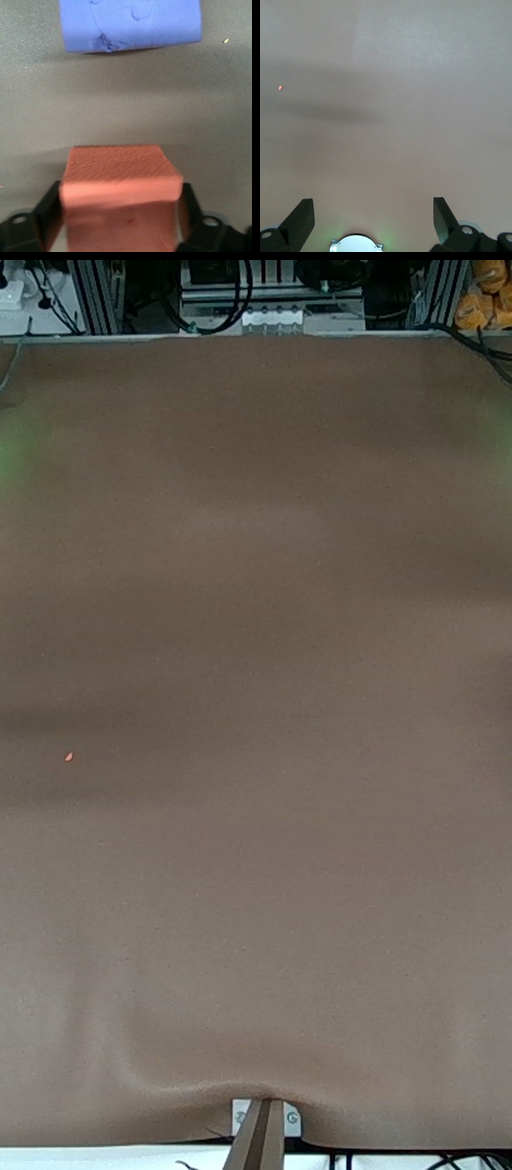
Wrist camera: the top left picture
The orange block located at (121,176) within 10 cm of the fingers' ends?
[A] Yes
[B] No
[A]

